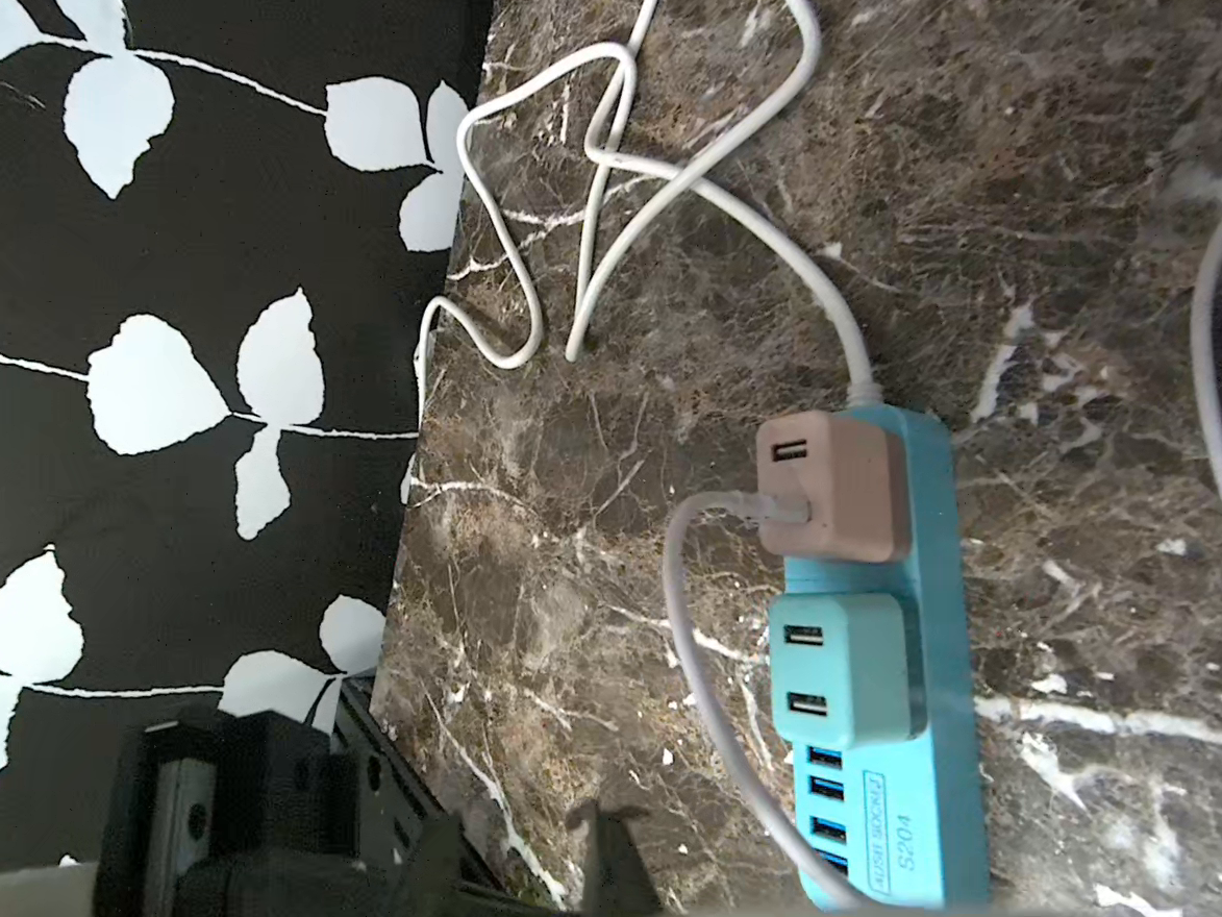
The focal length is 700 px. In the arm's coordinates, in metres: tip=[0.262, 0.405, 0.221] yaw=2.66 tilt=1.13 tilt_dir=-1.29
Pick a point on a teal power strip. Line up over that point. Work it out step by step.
Teal power strip: pixel (942, 637)
Spot straight below the gripper: (1098, 725)
Offset right in the image ≈ -0.031 m
Offset up in the image ≈ 0.023 m
Image right, in the arm's axes = (cos(yaw), sin(yaw)) = (cos(2.66), sin(2.66)) = (-0.886, 0.463)
Image up, in the arm's axes = (-sin(yaw), cos(yaw)) = (-0.463, -0.886)
Move = offset right * image right + offset up * image up = -0.031 * (-0.886, 0.463) + 0.023 * (-0.463, -0.886) = (0.017, -0.035) m
Target = tip + move = (0.262, 0.405) + (0.017, -0.035) = (0.279, 0.370) m
Distance to move = sqrt(0.017^2 + (-0.035)^2) = 0.039 m
Lined up to begin with (within 0.02 m)? 0.039 >= 0.02, so no
